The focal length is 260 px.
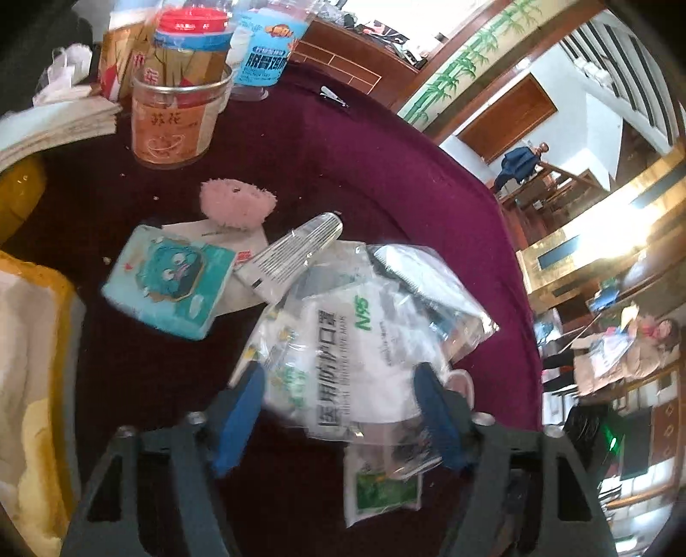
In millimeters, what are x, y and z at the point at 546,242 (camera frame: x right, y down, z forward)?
(1681, -430, 1626)

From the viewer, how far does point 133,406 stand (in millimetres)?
107

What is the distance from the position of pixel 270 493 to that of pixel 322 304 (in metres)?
0.13

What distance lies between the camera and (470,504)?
4.1 centimetres

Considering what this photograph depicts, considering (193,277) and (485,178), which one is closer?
(193,277)

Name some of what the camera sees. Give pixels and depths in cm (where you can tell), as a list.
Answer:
- blue-labelled tub [266, 46]
- green sachet [381, 492]: 15.0 cm
- orange-labelled jar [176, 112]: 13.2 cm
- teal tissue pack [167, 282]: 12.7 cm
- pink fluffy puff [236, 201]: 17.2 cm

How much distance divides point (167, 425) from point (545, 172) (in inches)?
134.12

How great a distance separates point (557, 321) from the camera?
66.07 inches

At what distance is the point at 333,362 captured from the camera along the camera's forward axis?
0.15m

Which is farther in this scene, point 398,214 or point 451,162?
point 451,162

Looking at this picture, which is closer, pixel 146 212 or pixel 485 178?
pixel 146 212

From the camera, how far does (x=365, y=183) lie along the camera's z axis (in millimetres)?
301

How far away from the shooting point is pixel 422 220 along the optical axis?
33.5cm

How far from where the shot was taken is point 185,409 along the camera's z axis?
0.407 feet

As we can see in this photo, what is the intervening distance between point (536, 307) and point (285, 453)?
93.96 inches

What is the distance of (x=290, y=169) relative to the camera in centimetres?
24.5

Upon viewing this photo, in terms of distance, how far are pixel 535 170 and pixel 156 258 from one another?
133.01 inches

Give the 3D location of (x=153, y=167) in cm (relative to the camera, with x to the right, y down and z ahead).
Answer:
(-16.0, -11.0, 16.5)
